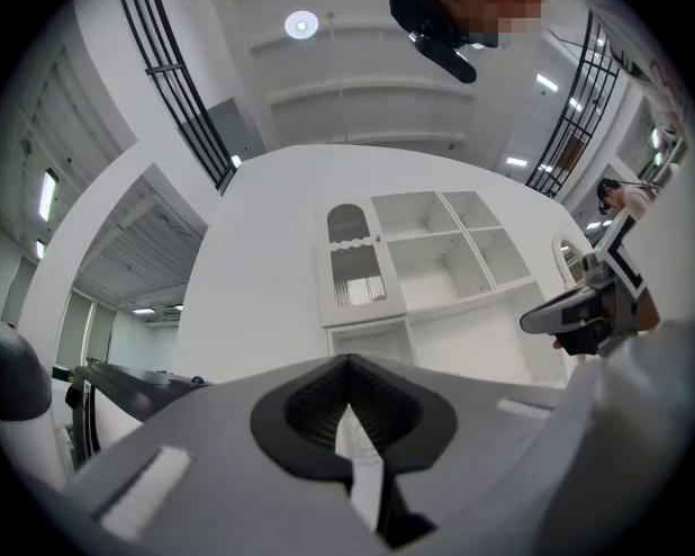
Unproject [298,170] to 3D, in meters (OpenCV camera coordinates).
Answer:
(-0.501, -1.091, 1.510)

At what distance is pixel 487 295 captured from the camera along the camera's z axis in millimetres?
552

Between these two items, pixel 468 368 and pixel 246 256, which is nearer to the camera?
pixel 468 368

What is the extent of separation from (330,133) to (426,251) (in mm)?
4889

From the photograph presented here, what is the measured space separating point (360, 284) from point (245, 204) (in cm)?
143.0

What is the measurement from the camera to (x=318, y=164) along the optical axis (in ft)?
4.98

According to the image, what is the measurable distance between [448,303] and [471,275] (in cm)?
26.2

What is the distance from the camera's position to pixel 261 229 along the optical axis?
116.5cm

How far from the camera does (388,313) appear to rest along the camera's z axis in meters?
0.55

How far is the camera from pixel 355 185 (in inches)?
50.21

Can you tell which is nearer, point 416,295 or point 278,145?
point 416,295

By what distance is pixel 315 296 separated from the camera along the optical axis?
879 millimetres

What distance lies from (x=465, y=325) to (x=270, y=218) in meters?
1.45

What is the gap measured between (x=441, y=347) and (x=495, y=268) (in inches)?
22.65

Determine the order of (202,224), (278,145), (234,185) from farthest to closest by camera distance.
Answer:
(278,145) > (234,185) > (202,224)

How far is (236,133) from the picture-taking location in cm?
258.3

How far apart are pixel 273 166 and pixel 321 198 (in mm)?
1043

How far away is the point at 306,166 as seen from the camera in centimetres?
154.3

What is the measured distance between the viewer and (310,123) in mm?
3433

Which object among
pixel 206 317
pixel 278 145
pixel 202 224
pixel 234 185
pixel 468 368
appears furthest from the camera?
pixel 278 145

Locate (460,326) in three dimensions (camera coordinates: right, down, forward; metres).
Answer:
(0.553, 0.244, 0.725)

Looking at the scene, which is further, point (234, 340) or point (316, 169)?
point (316, 169)

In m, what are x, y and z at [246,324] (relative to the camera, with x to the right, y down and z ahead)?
(-0.560, 0.263, 0.851)
